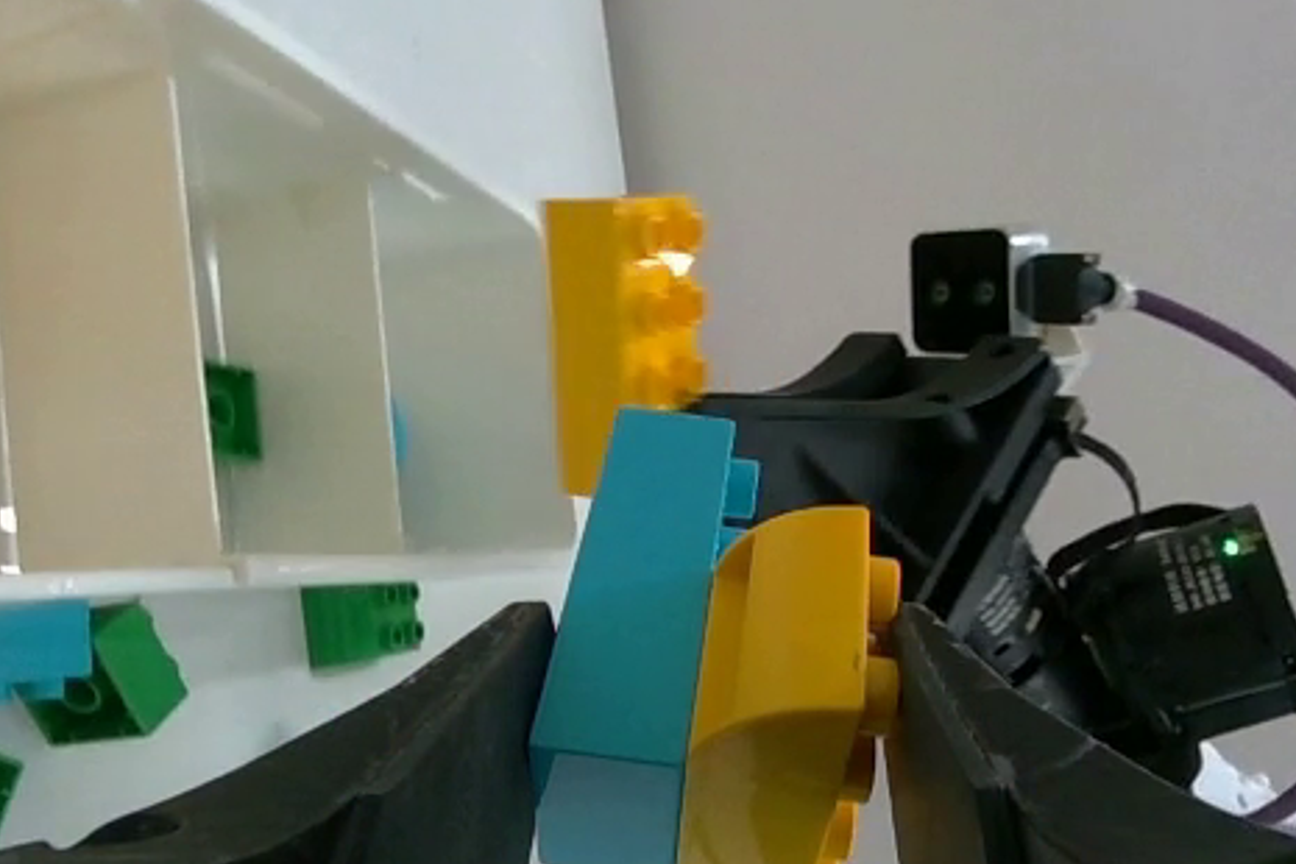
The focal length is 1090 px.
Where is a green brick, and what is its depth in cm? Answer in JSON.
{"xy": [135, 689], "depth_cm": 28.2}
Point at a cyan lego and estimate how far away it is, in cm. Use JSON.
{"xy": [617, 703], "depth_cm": 13.2}
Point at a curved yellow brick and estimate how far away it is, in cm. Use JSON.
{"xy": [790, 698], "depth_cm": 12.4}
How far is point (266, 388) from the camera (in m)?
0.361
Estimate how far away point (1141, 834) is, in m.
0.071
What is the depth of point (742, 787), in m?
0.131
